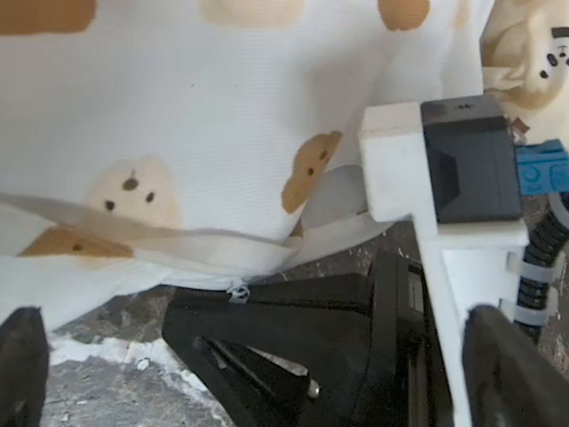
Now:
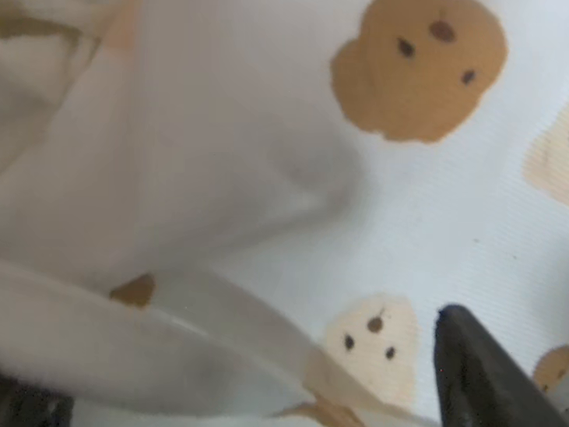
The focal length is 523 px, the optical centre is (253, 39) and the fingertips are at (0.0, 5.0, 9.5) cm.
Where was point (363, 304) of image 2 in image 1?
[110, 174]
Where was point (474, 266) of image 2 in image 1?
[202, 106]
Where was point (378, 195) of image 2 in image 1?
[66, 87]
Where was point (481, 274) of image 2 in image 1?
[211, 109]
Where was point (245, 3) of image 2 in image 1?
out of view
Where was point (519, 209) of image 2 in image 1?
[218, 46]
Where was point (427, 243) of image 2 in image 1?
[147, 105]
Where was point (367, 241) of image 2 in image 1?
[87, 128]
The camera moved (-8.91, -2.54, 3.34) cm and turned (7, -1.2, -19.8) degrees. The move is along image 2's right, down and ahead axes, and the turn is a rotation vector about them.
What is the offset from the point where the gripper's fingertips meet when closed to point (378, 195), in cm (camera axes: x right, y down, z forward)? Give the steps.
Match in image 1: (66, 87)
Lens distortion: small
With the camera's turn undone = (66, 87) rotated by (-7, 1.2, 19.8) degrees = (60, 85)
Parallax in x = 60 − 378 = -318 px
Pixels from centre = 60 − 253 = -193 px
Depth = (focal length × move right − pixels from centre × move ahead) / parallax = (523 × (-8.91) − (-193) × 3.34) / (-318) = (-4659.93 − (-644.62)) / (-318) = -4015.31 / (-318) = 12.6 cm
Right of the camera ≈ 3.0 cm
Down from the camera ≈ 3.5 cm
Offset = (right, down, depth) − fingertips = (3.0, 3.5, 12.6) − (0.0, 5.0, 9.5) = (3.0, -1.5, 3.1) cm
Between the fingers? no
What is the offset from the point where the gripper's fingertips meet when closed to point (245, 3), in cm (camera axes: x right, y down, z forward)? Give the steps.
Match in image 1: out of view, so can't triangulate
Depth by eye ≈ 10.8 cm
Right of the camera = (x − centre x) × depth / focal length = (245 − 253) × 10.8 / 523 = -0.2 cm
Down from the camera = (y − centre y) × depth / focal length = (3 − 39) × 10.8 / 523 = -0.7 cm
Offset = (right, down, depth) − fingertips = (-0.2, -0.7, 10.8) − (0.0, 5.0, 9.5) = (-0.2, -5.7, 1.3) cm
Between the fingers? no
